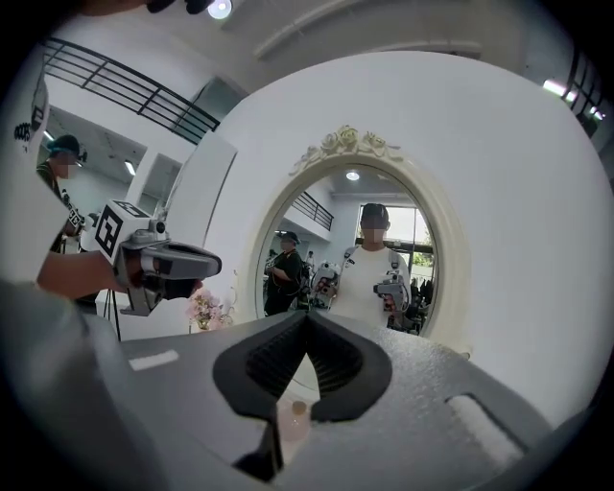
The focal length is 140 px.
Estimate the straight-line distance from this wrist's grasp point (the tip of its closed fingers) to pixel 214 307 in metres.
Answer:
0.48

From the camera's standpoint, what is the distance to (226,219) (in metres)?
0.65

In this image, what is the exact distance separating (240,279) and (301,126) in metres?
0.59

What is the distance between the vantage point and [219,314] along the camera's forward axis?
0.43m

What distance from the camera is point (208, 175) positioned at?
30.74 inches

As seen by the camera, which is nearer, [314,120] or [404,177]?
[404,177]

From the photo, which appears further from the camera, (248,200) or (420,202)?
(248,200)

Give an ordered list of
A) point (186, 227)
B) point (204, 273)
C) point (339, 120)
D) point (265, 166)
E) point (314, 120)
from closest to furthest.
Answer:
point (204, 273) < point (339, 120) < point (314, 120) < point (265, 166) < point (186, 227)

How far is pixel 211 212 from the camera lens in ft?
2.74

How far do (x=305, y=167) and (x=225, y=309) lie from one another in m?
0.54

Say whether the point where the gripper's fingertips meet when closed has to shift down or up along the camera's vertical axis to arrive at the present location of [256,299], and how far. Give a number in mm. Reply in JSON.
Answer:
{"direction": "down", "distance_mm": 127}

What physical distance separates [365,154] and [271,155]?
40.3cm

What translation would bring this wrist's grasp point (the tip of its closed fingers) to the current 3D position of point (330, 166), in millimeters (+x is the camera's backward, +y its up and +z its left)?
(-250, 255, -73)

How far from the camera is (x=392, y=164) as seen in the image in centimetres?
24.8

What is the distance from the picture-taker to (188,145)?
211.6 centimetres

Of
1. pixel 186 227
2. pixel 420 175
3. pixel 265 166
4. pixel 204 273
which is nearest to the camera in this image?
pixel 204 273

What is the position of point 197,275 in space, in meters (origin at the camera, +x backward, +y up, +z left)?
(-0.159, -0.043, 0.140)

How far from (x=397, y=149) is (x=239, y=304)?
1.950ft

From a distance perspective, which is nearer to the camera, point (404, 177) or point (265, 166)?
point (404, 177)

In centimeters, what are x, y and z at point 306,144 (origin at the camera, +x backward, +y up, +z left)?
(-41.3, 31.5, -0.2)

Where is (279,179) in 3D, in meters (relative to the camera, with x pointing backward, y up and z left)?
(-0.452, 0.207, 0.086)

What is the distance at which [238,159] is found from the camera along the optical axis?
80.0 centimetres

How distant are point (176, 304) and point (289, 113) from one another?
1.25 meters

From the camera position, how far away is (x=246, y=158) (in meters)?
0.71

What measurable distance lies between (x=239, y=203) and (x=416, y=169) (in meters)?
0.64

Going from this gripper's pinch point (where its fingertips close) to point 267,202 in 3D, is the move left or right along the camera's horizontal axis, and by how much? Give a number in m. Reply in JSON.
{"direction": "left", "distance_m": 0.116}

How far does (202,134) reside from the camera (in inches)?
86.59
